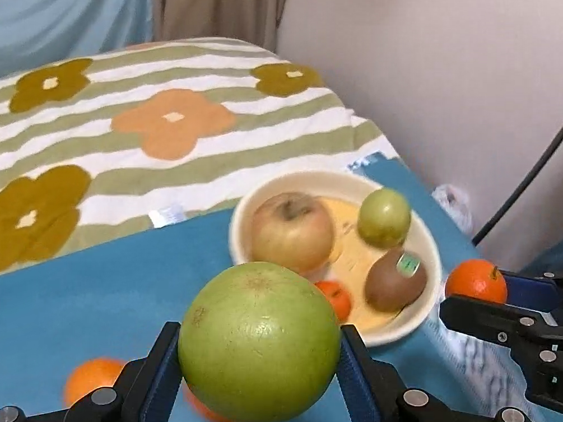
distance from the large green fruit at x=258, y=335 to the bowl at x=345, y=186 (metres)	0.307
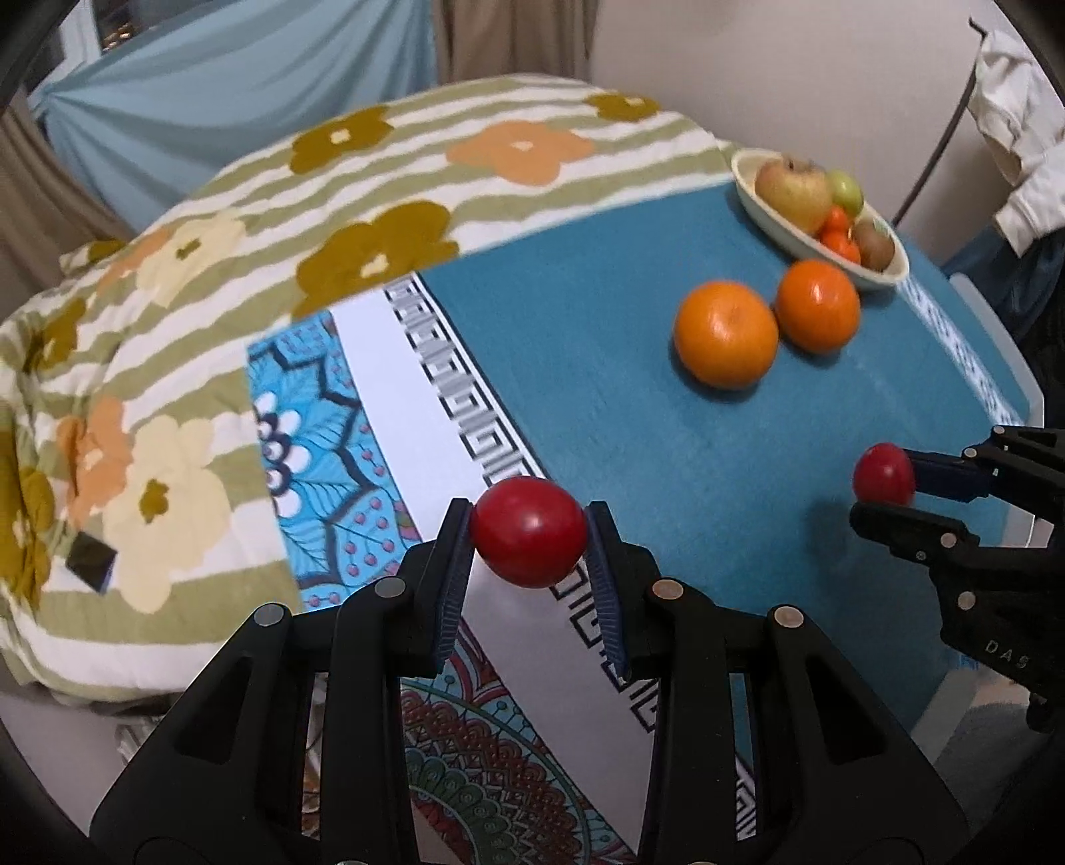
distance from the teal cloth at x=737, y=494 to the bowl at x=782, y=232 (metres)	0.214
